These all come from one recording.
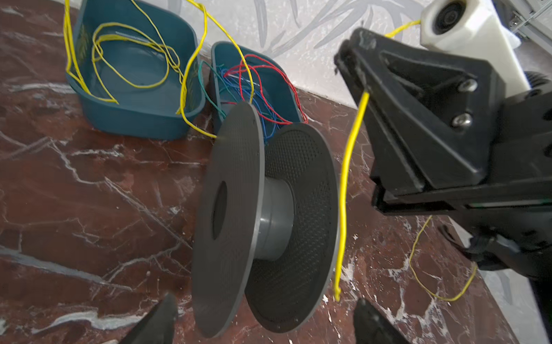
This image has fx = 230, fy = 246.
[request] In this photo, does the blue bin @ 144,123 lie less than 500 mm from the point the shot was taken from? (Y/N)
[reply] Y
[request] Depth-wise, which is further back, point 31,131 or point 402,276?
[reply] point 402,276
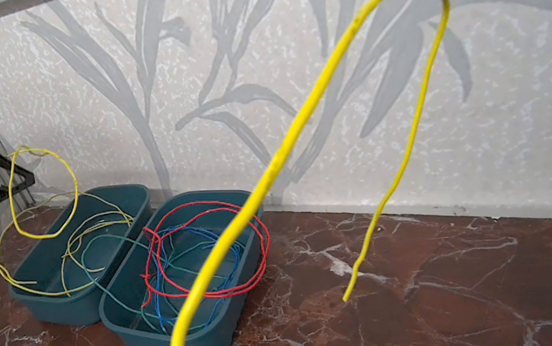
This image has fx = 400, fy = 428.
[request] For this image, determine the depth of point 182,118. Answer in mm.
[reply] I'd say 650 mm.
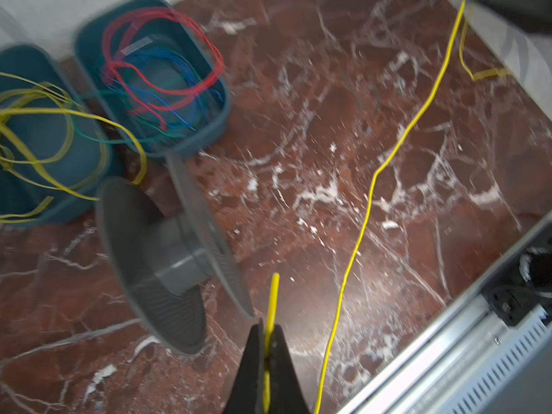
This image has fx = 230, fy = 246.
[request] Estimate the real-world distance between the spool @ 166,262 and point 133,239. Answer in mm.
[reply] I get 36 mm.
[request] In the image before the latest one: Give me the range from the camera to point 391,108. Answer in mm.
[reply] It's 575 mm away.
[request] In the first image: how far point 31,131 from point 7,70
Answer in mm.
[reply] Best guess: 101 mm.
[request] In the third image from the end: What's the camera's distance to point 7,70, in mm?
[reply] I'd estimate 293 mm.
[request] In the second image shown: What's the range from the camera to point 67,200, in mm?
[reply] Depth: 816 mm.
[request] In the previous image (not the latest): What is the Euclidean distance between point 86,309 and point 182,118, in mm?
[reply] 315 mm
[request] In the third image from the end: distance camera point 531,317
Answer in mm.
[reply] 581 mm or so.
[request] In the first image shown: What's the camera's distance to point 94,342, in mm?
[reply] The depth is 205 mm.
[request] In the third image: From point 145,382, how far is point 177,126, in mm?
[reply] Roughly 371 mm in a straight line.
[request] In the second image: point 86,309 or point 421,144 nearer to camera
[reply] The nearer one is point 86,309.
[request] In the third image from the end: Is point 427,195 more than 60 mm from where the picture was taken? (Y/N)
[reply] Y
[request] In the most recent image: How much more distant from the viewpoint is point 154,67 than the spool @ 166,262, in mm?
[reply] Point 154,67 is 181 mm farther back.
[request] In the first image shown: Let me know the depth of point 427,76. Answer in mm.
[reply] It's 127 mm away.
